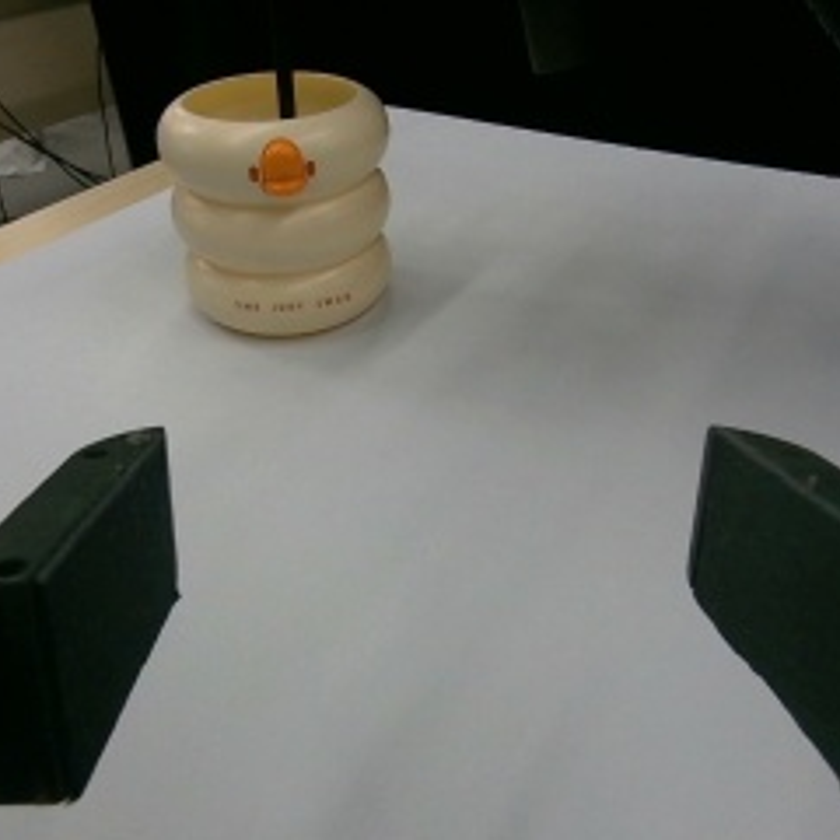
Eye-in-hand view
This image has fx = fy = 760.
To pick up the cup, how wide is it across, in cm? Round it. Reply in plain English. Just about 10 cm.
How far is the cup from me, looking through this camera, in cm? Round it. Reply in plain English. Roughly 30 cm from the viewpoint.
